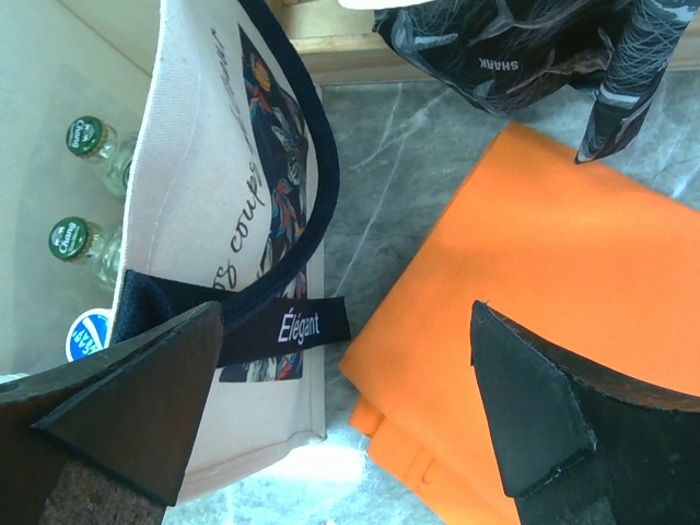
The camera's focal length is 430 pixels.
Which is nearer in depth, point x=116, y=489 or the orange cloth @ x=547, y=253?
Point x=116, y=489 is the nearer one.
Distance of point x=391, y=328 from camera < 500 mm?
Yes.
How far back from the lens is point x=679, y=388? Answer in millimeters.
About 285 mm from the camera.
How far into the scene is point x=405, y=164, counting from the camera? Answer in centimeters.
I'd say 39.6 cm.
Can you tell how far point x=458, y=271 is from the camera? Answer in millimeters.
Estimated at 325 mm.
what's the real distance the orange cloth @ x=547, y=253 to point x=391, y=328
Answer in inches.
Roughly 5.1 in in a straight line.
